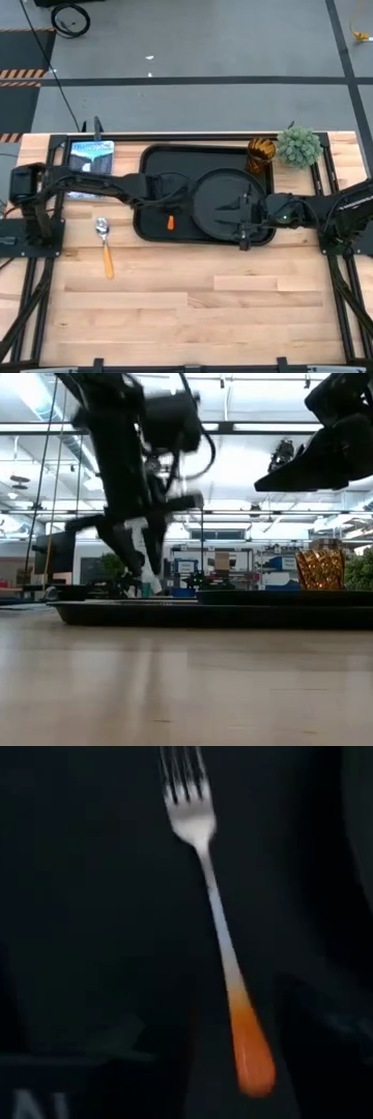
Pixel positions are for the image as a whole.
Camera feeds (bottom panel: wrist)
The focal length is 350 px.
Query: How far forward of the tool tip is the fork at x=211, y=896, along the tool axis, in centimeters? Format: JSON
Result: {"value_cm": 6.6}
